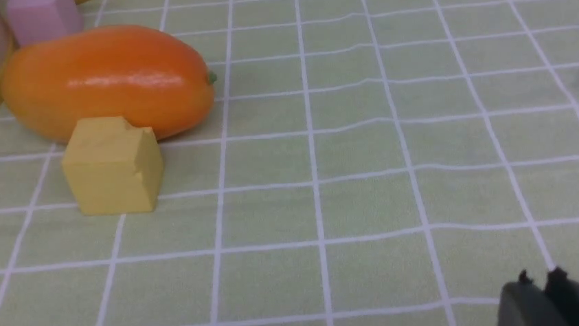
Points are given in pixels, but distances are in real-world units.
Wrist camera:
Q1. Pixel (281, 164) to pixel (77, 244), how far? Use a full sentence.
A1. The actual distance between pixel (281, 164) and pixel (77, 244) is close to 11.0 centimeters.

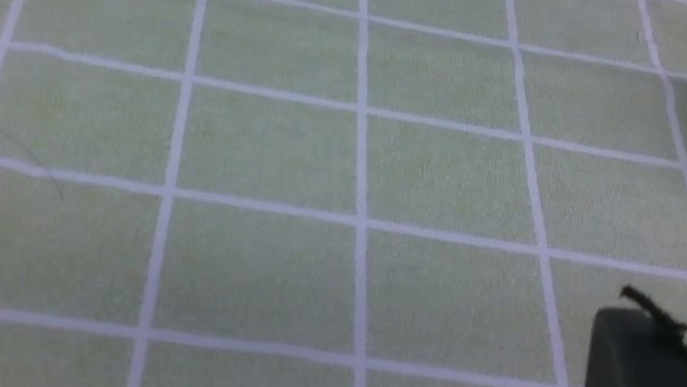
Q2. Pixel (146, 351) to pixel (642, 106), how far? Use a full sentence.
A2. The actual distance between pixel (146, 351) and pixel (642, 106) is close to 16.9 centimeters.

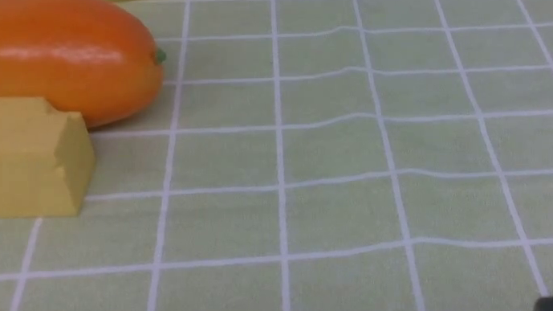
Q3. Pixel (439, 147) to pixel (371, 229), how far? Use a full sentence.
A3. The actual distance between pixel (439, 147) and pixel (371, 229) is close to 6.0 centimeters.

